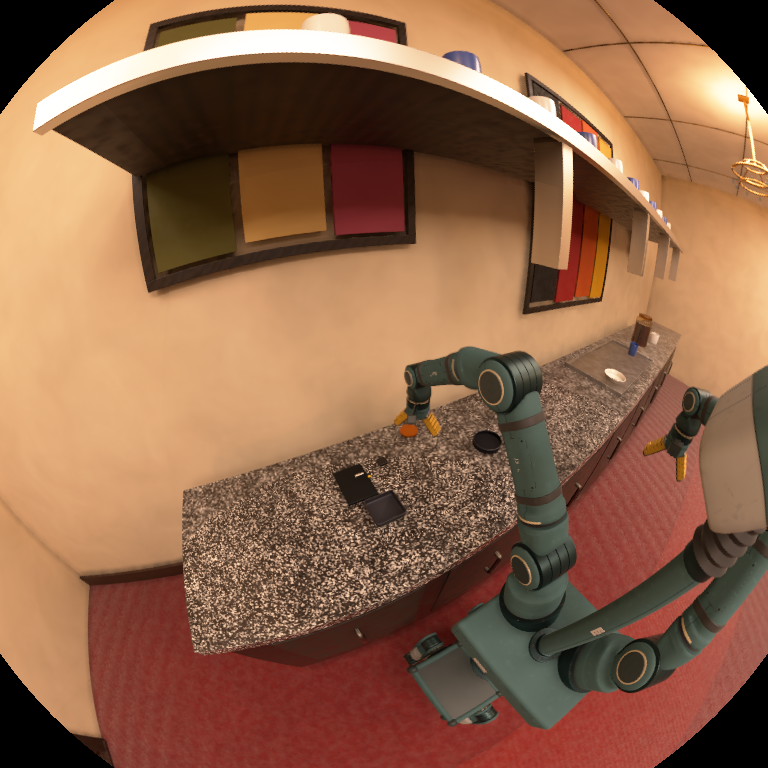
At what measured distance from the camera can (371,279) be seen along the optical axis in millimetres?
1035

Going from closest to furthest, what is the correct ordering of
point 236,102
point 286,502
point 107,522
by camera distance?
point 236,102 < point 286,502 < point 107,522

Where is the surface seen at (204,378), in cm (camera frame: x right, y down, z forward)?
(-66.0, -2.0, 89.6)

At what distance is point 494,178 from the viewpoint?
3.390 ft

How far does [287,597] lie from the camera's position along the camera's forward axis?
1.723 ft

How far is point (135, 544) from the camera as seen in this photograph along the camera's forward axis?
99.4cm

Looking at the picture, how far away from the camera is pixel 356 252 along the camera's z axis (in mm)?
956

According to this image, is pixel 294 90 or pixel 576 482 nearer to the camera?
pixel 294 90

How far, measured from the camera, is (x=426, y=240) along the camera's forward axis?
3.462 feet

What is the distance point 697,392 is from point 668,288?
189.87 inches

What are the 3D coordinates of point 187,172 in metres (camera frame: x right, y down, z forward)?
(-0.584, -0.628, 0.526)

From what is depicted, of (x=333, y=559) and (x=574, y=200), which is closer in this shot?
(x=333, y=559)

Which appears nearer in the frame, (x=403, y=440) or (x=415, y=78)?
(x=415, y=78)

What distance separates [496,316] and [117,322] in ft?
5.698

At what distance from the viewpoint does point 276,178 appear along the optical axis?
67.0cm

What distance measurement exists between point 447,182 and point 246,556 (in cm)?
151.0

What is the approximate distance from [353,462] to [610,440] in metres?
1.338

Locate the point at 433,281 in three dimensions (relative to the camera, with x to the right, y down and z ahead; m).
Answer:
(0.216, -0.447, 1.165)

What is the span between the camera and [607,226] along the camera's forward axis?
1.578m

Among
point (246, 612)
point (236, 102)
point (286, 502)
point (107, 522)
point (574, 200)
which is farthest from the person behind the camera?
point (574, 200)

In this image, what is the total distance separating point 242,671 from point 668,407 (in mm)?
4888

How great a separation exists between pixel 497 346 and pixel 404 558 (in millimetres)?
1309

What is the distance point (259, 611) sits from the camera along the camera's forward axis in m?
0.481
